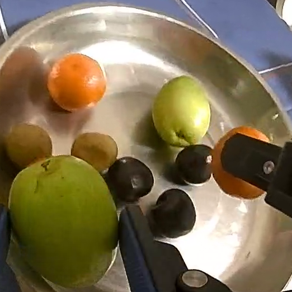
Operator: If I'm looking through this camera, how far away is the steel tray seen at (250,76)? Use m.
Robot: Roughly 0.273 m
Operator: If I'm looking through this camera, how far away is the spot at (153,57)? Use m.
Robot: Roughly 0.269 m
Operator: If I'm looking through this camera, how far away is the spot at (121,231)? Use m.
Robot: Roughly 0.117 m
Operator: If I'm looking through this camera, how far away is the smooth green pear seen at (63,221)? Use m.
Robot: Roughly 0.107 m
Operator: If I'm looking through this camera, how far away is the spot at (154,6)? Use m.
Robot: Roughly 0.321 m
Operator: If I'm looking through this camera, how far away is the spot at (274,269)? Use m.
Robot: Roughly 0.205 m
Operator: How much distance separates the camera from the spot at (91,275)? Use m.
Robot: Roughly 0.117 m
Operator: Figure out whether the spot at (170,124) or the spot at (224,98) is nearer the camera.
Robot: The spot at (170,124)
